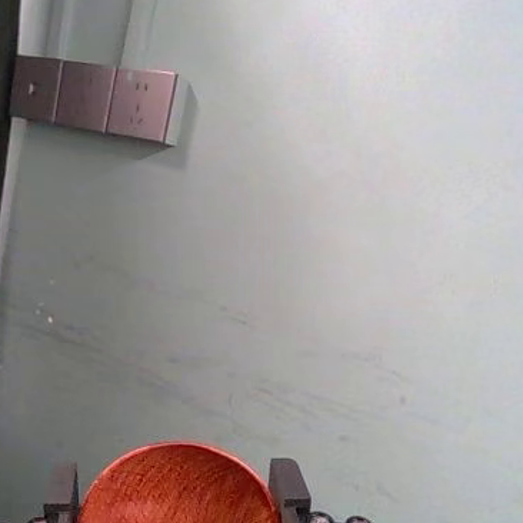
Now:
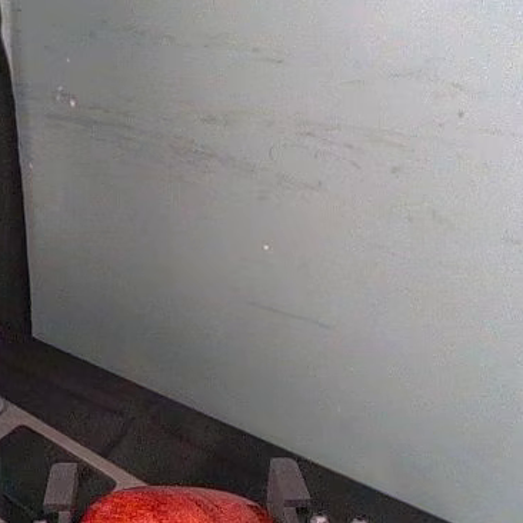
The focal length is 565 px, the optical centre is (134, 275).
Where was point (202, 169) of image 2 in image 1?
[164, 403]
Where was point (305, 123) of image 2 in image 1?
[263, 381]
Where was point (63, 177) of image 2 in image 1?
[29, 384]
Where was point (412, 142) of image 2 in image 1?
[359, 416]
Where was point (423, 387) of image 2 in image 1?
out of view
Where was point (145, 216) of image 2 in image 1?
[103, 437]
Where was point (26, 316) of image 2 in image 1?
out of view
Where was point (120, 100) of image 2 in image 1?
[96, 326]
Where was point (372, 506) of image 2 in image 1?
out of view
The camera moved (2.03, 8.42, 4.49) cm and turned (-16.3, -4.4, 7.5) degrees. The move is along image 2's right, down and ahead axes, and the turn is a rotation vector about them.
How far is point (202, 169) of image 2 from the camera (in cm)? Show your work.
Match in image 1: (164, 403)
Lens distortion: small
Without the rotation = (164, 403) rotated by (16.3, 4.4, -7.5) degrees = (213, 233)
Parallax in y = 233 - 169 = 64 px
Pixels from centre = 233 - 275 = -42 px
Depth = (focal length * move down - pixels from centre * move ahead) / parallax = (565 * 8.42 - (-42) * 4.49) / 64 = (4757.3 - (-188.58)) / 64 = 4945.88 / 64 = 77.3 cm
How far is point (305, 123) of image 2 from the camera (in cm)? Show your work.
Match in image 1: (263, 381)
Lens distortion: small
Without the rotation = (263, 381) rotated by (16.3, 4.4, -7.5) degrees = (311, 199)
Parallax in y = 199 - 123 = 76 px
Pixels from centre = 199 - 275 = -76 px
Depth = (focal length * move down - pixels from centre * move ahead) / parallax = (565 * 8.42 - (-76) * 4.49) / 76 = (4757.3 - (-341.24)) / 76 = 5098.54 / 76 = 67.1 cm
